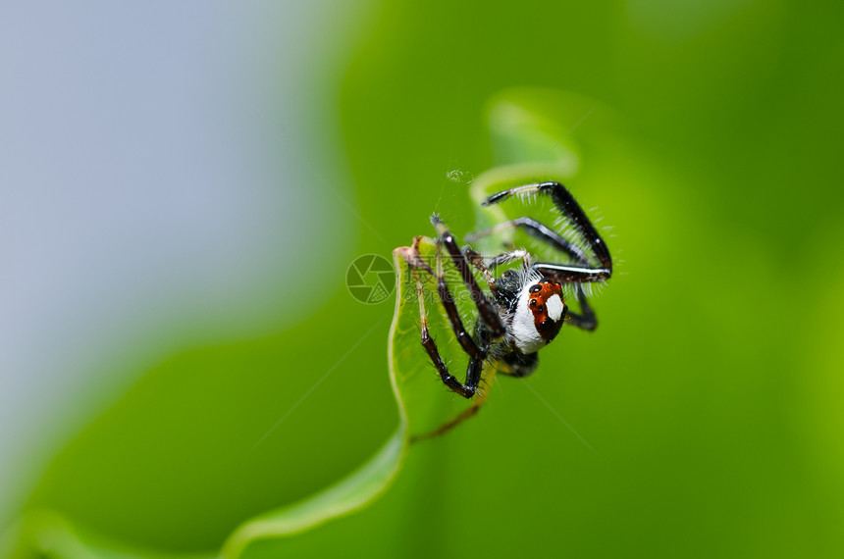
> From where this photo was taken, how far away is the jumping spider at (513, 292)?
4.8 cm.
